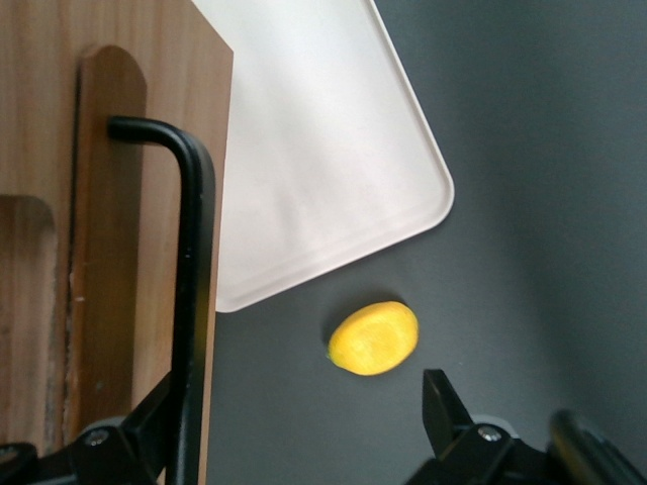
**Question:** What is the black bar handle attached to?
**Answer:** The wooden piece

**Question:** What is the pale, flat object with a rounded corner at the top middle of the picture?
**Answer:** It is a white tray.

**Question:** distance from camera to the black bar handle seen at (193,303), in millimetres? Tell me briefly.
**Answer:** Estimated at 119 millimetres.

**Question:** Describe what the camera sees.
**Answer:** A wooden piece with a black bar handle fills the left side, and a white tray and a yellow lemon are on a dark grey surface beside it. Black gripper parts show along the bottom edge.

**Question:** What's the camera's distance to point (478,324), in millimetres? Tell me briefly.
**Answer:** Roughly 366 millimetres.

